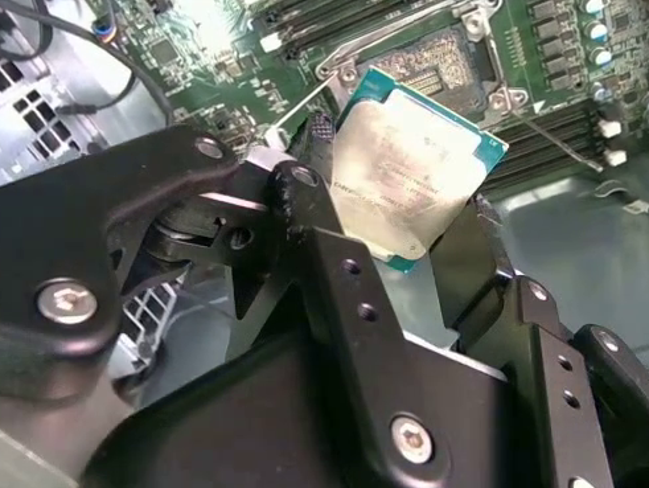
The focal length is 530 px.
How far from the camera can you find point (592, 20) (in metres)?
0.252

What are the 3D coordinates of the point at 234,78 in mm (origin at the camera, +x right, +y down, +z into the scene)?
(-49, -91, 288)

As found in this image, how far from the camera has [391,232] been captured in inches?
6.05

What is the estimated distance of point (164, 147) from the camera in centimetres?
9.8

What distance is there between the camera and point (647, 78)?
268mm

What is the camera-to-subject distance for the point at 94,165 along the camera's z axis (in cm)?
8.5

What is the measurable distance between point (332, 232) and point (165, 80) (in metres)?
0.233

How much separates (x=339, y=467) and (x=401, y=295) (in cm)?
24.6

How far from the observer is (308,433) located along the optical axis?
0.066m

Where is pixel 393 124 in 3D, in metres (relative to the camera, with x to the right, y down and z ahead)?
(0.018, -0.031, 0.134)

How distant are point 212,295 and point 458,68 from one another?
23.1 cm

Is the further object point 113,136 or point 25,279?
point 113,136

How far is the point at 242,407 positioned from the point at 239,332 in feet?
0.133

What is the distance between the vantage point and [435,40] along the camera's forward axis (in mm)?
263

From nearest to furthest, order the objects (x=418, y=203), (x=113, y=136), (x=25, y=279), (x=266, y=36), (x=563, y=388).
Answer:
(x=25, y=279) < (x=563, y=388) < (x=418, y=203) < (x=266, y=36) < (x=113, y=136)

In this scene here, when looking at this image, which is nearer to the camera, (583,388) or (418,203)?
(583,388)

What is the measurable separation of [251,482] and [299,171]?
0.071m

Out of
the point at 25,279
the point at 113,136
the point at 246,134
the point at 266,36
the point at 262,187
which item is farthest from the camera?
the point at 113,136

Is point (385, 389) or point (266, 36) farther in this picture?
point (266, 36)

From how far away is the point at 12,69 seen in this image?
29.5 cm

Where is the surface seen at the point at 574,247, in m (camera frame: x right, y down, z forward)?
(0.135, 0.002, 0.275)

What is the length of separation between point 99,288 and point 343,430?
0.034 metres

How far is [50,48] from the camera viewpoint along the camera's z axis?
29.8 cm
